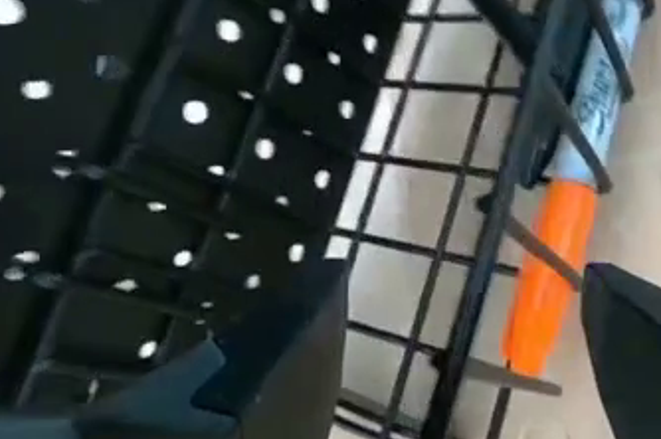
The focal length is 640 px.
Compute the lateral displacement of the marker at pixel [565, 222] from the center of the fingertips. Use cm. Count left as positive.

-2.8

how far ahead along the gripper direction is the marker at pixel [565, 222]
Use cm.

5.0

